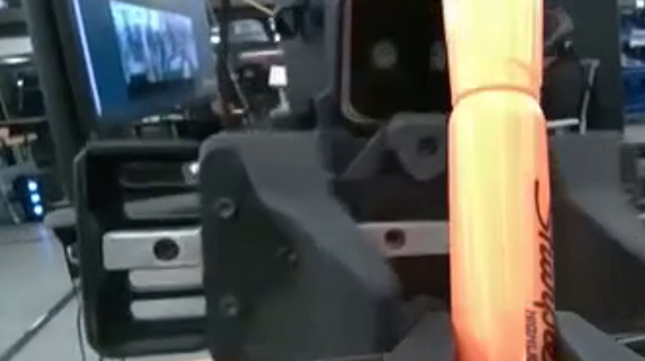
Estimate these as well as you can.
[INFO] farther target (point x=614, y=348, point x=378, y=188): point x=378, y=188
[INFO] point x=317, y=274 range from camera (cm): 13.2
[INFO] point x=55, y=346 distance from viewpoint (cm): 302.6
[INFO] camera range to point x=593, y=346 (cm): 8.3
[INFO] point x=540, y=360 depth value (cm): 8.6
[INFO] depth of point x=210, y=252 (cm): 16.3
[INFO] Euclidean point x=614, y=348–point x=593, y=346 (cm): 0.3
